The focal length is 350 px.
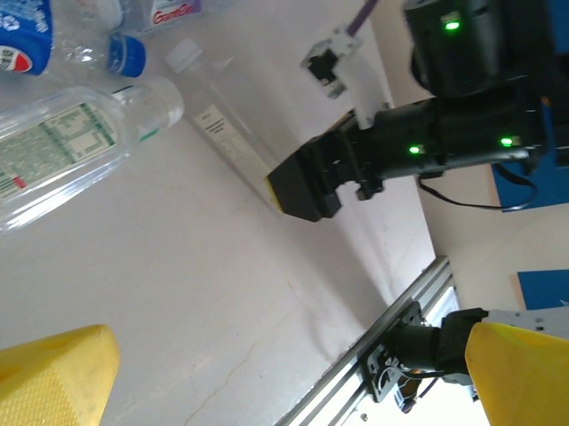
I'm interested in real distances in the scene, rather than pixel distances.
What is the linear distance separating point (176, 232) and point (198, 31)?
215 millimetres

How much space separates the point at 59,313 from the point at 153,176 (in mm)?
126

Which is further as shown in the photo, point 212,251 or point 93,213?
point 212,251

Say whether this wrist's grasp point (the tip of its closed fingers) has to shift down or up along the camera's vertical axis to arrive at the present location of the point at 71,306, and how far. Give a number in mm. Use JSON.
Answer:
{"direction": "down", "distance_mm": 30}

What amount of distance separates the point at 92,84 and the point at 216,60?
5.61 inches

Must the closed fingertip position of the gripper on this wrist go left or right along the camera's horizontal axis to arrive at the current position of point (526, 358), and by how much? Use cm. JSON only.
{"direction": "right", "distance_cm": 4.8}

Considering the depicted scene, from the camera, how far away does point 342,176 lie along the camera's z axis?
274mm

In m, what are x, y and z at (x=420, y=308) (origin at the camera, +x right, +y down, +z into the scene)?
(0.237, 0.169, 0.612)

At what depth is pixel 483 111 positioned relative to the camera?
0.726ft

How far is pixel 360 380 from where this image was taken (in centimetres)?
46.3

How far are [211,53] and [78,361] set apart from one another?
1.169ft

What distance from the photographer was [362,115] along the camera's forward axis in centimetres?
26.8

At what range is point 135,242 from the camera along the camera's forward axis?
0.278 metres

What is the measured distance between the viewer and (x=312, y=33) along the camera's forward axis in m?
0.523

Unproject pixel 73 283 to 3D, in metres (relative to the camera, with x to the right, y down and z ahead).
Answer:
(-0.148, 0.050, 0.242)

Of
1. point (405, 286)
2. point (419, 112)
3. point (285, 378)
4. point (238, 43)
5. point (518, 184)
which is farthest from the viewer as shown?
point (518, 184)

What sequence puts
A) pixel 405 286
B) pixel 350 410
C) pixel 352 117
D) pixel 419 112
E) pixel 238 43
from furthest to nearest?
pixel 405 286, pixel 350 410, pixel 238 43, pixel 352 117, pixel 419 112

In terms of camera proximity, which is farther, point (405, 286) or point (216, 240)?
point (405, 286)

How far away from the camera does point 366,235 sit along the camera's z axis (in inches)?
21.13

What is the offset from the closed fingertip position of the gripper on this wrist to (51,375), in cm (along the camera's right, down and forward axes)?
(-4.9, -0.2, -2.3)

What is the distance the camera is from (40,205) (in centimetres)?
19.1

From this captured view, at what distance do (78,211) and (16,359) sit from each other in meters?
0.205

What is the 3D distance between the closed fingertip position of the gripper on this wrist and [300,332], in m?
0.319

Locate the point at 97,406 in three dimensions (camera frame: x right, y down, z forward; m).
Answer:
(-0.047, 0.048, 0.086)

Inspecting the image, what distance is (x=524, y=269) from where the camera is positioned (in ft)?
2.253

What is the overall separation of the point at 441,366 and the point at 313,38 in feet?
1.627

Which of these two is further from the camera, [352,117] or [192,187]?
[192,187]
